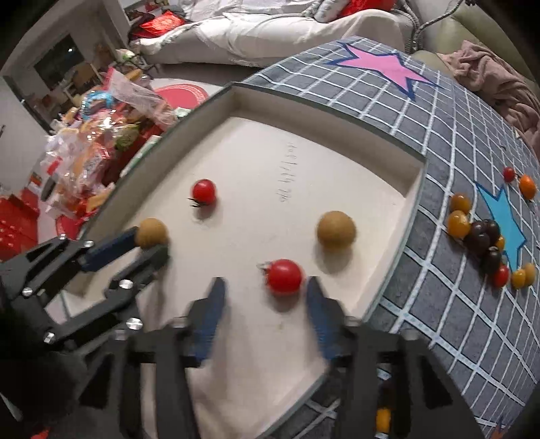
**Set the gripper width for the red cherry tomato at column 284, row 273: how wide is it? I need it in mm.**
About 21 millimeters

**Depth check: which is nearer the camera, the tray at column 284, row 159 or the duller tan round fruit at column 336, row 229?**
The duller tan round fruit

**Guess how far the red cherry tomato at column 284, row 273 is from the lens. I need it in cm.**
About 11.4 centimeters

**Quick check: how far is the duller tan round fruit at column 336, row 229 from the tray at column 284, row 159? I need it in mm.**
About 83 millimeters

